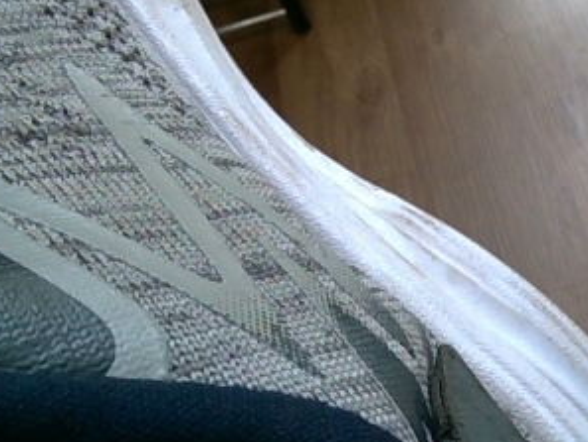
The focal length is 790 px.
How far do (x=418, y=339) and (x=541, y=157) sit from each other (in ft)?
1.867

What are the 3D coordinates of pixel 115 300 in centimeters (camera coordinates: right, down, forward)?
(-1.6, 0.7, 7.5)

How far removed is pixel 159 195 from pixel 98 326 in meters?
0.029

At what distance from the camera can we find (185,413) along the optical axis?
0.066 metres

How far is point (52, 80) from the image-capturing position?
0.376 ft

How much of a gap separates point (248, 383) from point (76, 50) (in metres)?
0.072

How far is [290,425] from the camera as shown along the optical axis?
0.222 ft

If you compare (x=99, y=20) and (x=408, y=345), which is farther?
(x=99, y=20)

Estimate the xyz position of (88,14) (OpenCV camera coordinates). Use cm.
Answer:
(-3.5, -3.5, 13.5)

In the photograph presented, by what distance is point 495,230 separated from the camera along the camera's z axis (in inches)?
23.98

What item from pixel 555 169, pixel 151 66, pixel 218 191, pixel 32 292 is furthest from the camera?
pixel 555 169

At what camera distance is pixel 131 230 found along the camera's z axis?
0.088 meters

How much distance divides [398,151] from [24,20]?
1.844ft

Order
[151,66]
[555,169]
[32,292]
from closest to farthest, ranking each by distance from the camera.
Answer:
[32,292]
[151,66]
[555,169]

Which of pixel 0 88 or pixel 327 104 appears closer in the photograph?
pixel 0 88

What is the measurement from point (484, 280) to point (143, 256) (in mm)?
70

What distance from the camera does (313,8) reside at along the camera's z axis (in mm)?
785

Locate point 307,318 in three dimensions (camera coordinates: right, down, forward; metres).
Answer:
(0.002, 0.010, 0.086)

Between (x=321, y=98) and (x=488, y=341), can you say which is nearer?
(x=488, y=341)

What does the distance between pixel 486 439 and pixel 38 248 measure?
0.048 m

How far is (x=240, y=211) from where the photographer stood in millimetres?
102

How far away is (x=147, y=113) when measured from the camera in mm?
117

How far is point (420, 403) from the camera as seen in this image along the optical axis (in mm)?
85
